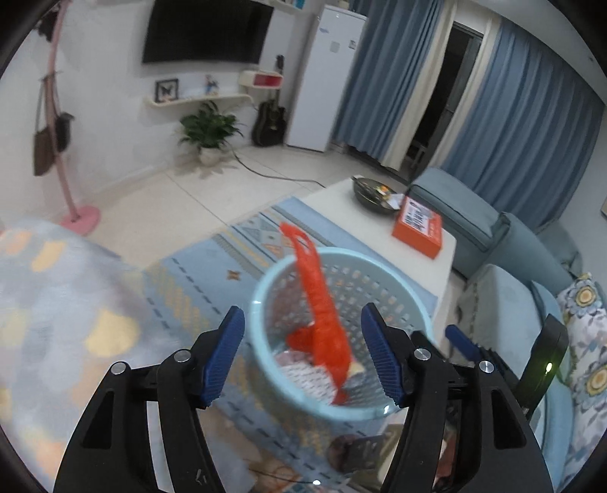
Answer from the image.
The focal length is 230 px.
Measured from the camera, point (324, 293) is 12.7 inches away.
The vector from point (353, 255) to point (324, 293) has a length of 3.7 inches.
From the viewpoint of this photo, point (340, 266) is 15.4 inches away.
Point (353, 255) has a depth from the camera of 14.9 inches.
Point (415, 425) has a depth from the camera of 1.7 inches.
